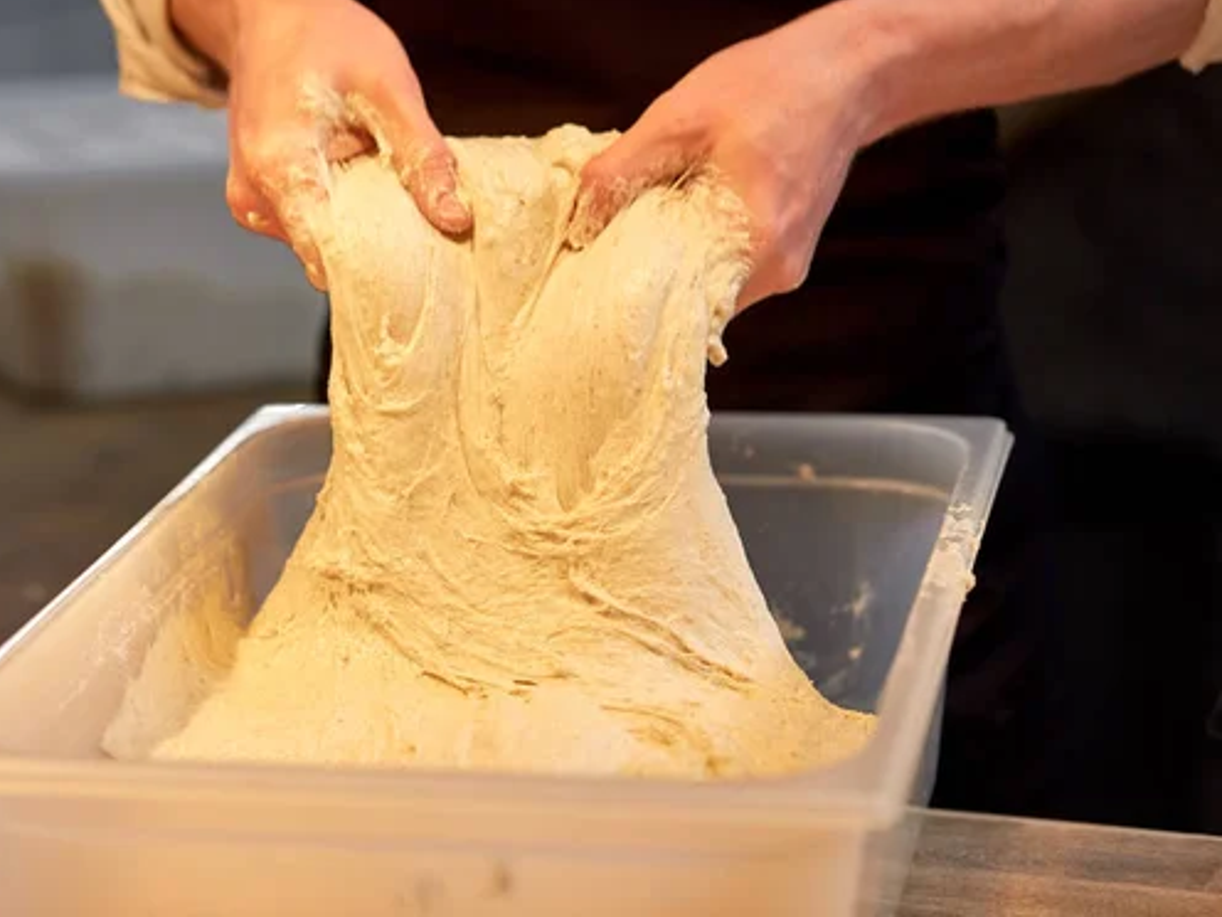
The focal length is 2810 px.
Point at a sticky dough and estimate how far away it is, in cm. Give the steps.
Pixel: (513, 506)
Opposite edges: (454, 765), (594, 136)
Apparent span = √((594 − 454)² + (765 − 136)²) = 644 px
Actual span ≈ 23.3 cm
Distance from the camera = focal length × actual span / apparent span = 2810 × 23.3 / 644 = 101.7 cm
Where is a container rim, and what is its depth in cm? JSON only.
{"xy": [654, 799], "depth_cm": 82.2}
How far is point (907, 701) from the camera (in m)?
0.87
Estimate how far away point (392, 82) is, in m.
1.05
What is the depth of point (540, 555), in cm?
102.2
